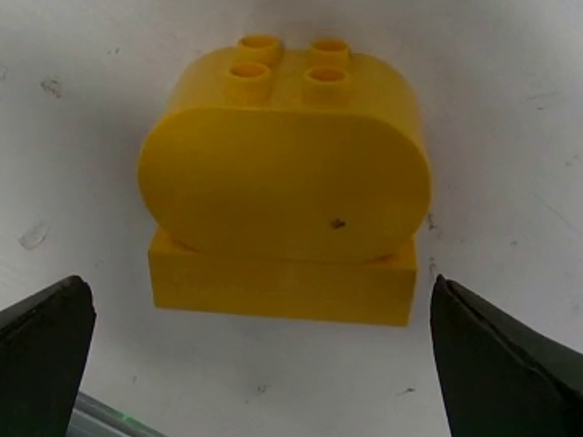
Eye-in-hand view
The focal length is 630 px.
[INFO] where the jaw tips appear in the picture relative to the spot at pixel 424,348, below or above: above
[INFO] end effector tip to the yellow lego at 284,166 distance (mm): 34
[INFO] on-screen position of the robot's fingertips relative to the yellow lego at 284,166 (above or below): below
